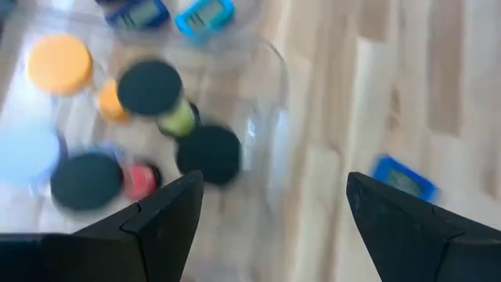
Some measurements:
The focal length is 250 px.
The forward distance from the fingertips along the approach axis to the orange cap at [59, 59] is 9 cm.
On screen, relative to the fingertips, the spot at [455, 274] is lower.
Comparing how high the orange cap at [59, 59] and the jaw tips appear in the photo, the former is higher.
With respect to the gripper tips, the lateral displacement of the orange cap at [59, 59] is 15 cm left.
